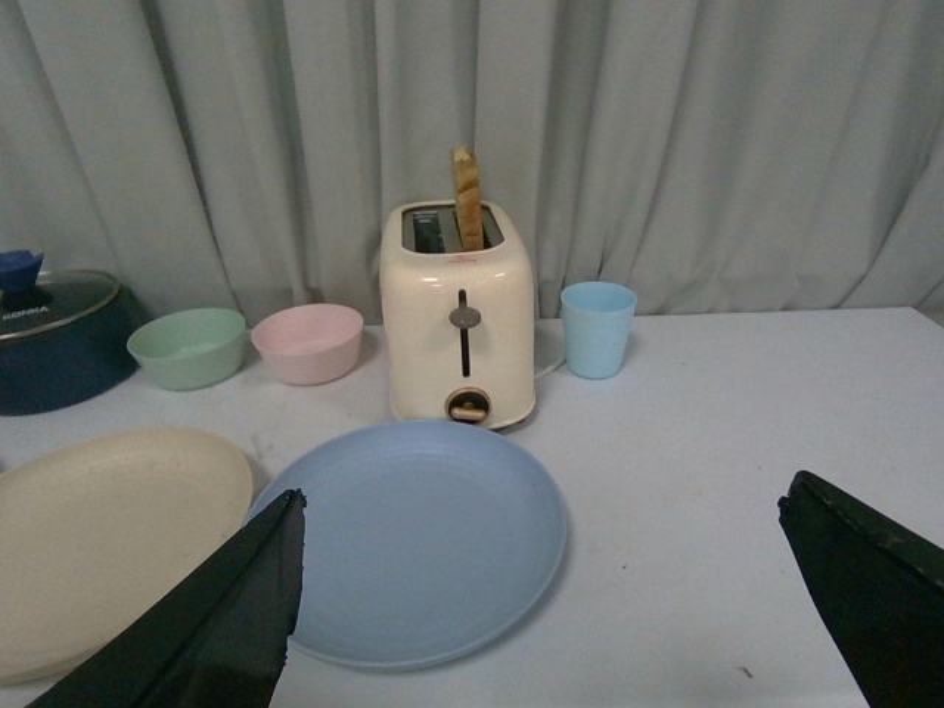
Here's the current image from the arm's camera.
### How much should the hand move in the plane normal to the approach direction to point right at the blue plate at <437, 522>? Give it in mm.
36 left and 259 down

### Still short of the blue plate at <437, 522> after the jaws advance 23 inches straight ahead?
nope

